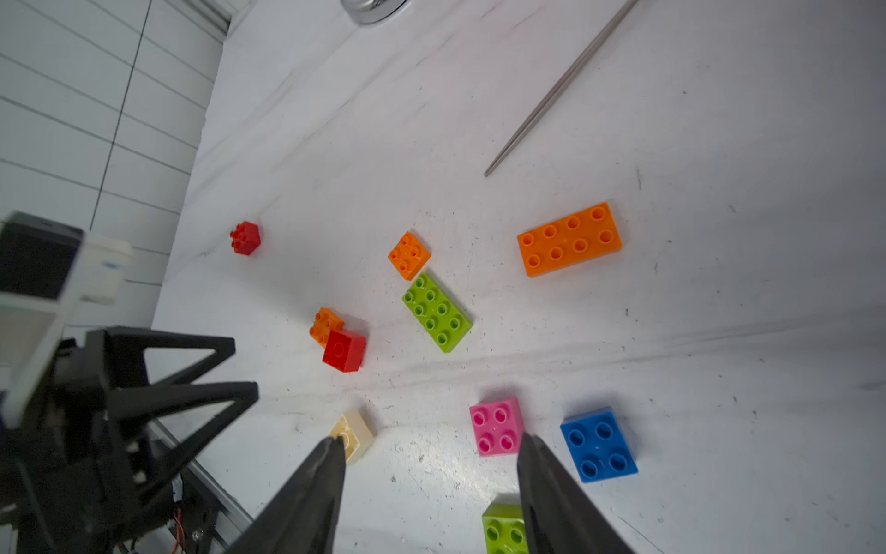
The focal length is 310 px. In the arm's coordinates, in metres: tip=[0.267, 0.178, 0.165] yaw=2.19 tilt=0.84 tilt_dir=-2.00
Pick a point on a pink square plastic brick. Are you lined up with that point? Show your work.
Pink square plastic brick: at (496, 418)
Spot straight below the gripper: (534, 398)
Gap right in the picture ≈ -0.023 m
Gap up in the picture ≈ -0.011 m
Picture right, in the arm's axes = (cos(yaw), sin(yaw)) = (cos(2.19), sin(2.19)) = (-0.580, 0.814)
Picture up, in the arm's axes = (-sin(yaw), cos(yaw)) = (-0.814, -0.580)
Move = gap right * picture right + gap up * picture up = -0.023 * (-0.580, 0.814) + (-0.011) * (-0.814, -0.580) = (0.022, -0.012) m
Goal = tip + move = (0.267, 0.178) + (0.022, -0.012) = (0.289, 0.166) m
Length of the move = sqrt(0.022^2 + (-0.012)^2) = 0.025 m
Lined up (within 0.02 m)? 0.025 >= 0.02, so no
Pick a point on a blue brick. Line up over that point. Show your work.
Blue brick: at (592, 433)
Spot straight below the gripper: (534, 398)
Gap right in the picture ≈ 0.037 m
Gap up in the picture ≈ -0.014 m
Picture right, in the arm's axes = (cos(yaw), sin(yaw)) = (cos(2.19), sin(2.19)) = (-0.580, 0.814)
Picture up, in the arm's axes = (-sin(yaw), cos(yaw)) = (-0.814, -0.580)
Move = gap right * picture right + gap up * picture up = 0.037 * (-0.580, 0.814) + (-0.014) * (-0.814, -0.580) = (-0.010, 0.038) m
Goal = tip + move = (0.267, 0.178) + (-0.010, 0.038) = (0.257, 0.216) m
Length of the move = sqrt((-0.010)^2 + 0.038^2) = 0.039 m
Lined up already (within 0.02 m)? 0.039 >= 0.02, so no
